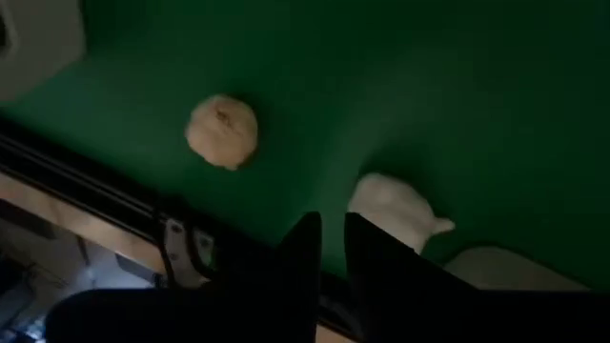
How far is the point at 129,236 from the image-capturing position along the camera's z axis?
0.389 meters

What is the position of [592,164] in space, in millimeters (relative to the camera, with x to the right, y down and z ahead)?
(167, -6, 179)

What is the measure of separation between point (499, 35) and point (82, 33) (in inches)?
10.37

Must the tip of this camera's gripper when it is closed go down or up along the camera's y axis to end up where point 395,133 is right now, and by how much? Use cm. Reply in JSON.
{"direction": "up", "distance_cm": 4.6}

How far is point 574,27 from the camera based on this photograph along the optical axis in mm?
143

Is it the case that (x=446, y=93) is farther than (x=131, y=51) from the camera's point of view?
No

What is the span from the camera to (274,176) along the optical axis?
0.840 ft

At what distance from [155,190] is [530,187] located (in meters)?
0.321

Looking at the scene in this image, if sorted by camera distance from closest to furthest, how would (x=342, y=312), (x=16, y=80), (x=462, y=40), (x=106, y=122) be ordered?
(x=462, y=40)
(x=16, y=80)
(x=106, y=122)
(x=342, y=312)

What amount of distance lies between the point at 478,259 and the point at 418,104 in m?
0.135

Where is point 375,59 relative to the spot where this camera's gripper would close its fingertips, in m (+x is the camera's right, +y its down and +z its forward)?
(0.029, -0.085, 0.068)

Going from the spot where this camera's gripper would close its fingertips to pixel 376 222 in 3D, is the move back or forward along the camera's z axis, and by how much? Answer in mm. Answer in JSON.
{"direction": "forward", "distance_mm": 100}

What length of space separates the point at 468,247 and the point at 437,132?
10.9cm

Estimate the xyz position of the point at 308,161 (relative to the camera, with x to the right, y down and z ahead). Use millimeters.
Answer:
(1, -10, 237)

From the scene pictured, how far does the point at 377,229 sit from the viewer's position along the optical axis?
91mm

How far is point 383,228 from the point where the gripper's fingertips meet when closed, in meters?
0.109

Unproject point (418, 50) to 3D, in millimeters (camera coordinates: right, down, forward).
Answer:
(61, -68, 168)

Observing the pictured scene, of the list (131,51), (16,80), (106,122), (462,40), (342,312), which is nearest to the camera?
(462,40)

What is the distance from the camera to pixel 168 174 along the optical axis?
29.3 cm

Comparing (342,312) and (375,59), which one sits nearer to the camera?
(375,59)

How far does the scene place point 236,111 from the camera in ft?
0.654

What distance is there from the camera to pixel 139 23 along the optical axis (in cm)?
20.4

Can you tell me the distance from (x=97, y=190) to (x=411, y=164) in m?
0.315

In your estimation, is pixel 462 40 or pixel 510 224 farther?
pixel 510 224

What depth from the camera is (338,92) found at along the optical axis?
19.6 cm

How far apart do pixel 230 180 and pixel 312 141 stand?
0.092 meters

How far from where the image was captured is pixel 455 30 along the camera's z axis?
6.19 inches
